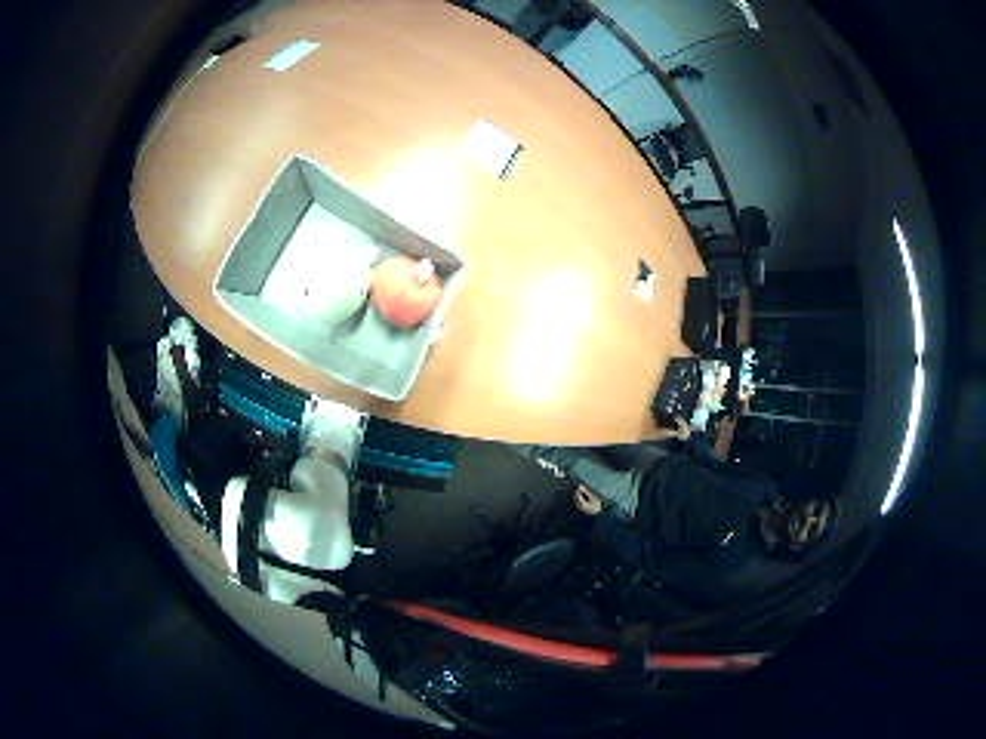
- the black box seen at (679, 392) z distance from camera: 40.3 in
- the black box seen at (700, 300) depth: 44.1 in
